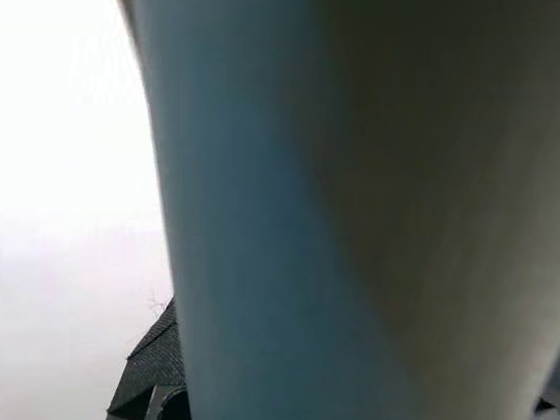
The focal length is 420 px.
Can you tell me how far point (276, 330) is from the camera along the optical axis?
5.0cm

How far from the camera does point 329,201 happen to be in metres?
0.043

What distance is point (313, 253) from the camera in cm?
4.5

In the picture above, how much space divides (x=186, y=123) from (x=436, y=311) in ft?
0.116

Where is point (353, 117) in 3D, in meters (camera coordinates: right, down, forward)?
(0.007, -0.009, 0.040)

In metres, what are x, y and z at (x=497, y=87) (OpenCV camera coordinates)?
(0.020, -0.012, 0.040)

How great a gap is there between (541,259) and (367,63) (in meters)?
0.032

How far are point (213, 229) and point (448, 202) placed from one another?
26mm

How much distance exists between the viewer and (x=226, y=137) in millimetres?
44

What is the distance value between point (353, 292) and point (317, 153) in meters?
0.016

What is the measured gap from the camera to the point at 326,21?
37 millimetres

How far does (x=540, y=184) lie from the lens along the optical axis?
0.148 ft

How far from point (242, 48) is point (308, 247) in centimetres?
2.1

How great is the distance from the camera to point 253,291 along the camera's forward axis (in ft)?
0.163

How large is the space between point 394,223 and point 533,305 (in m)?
0.024

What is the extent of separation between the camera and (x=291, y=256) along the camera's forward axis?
4.6 cm

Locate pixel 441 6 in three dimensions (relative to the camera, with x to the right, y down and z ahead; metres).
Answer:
(0.014, -0.018, 0.037)

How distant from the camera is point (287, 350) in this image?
0.167 ft
